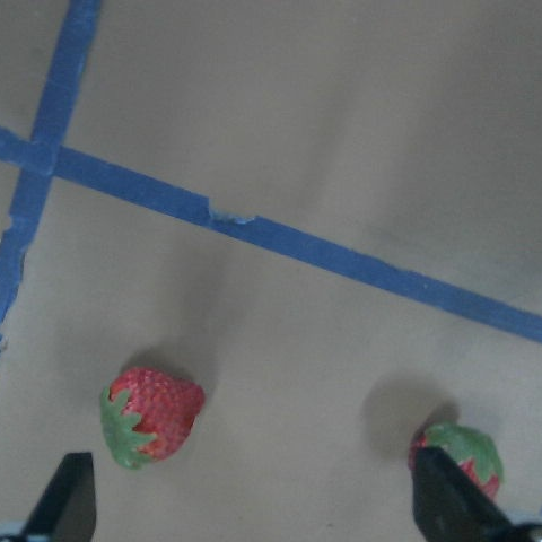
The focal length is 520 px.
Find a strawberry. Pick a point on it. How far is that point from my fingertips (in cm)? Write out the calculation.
Where the fingertips would meet: at (250, 461), depth ≈ 16.0 cm
Strawberry: at (149, 407), depth ≈ 16.7 cm
Forward = object depth - fingertip depth = 16.7 - 16.0 = 0.7 cm
Right of the fingertips ≈ -3.2 cm
Down from the fingertips ≈ -1.5 cm
Total distance = √(forward² + right² + down²) = √(0.7² + (-3.2)² + (-1.5)²) = 3.6 cm
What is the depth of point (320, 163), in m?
0.170
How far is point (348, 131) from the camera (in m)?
0.168
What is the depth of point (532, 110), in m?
0.170
